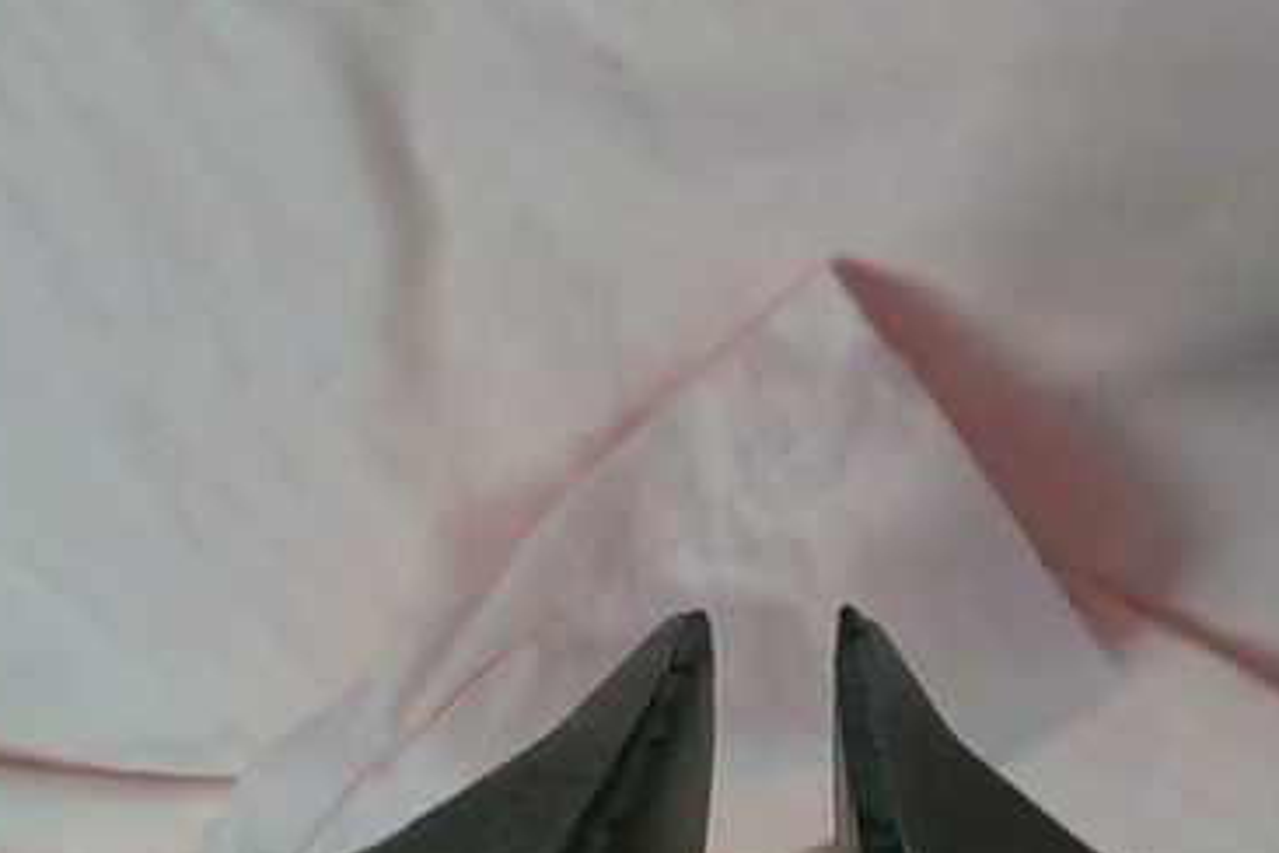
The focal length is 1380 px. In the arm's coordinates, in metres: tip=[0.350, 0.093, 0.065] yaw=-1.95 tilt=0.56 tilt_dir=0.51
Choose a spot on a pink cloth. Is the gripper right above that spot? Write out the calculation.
Pink cloth: pixel (1189, 176)
Where the gripper would land: (926, 461)
Error right in the picture ≈ 0.029 m
Error up in the picture ≈ 0.042 m
Picture right, in the arm's axes = (cos(yaw), sin(yaw)) = (cos(-1.95), sin(-1.95)) = (-0.370, -0.929)
Picture up, in the arm's axes = (-sin(yaw), cos(yaw)) = (0.929, -0.370)
Move = error right × picture right + error up × picture up = 0.029 × (-0.370, -0.929) + 0.042 × (0.929, -0.370) = (0.028, -0.042) m
Goal = tip + move = (0.350, 0.093) + (0.028, -0.042) = (0.378, 0.051) m
Length of the move = √(0.028² + (-0.042)²) = 0.050 m
Lined up (within 0.02 m)? 0.050 ≥ 0.02, so no
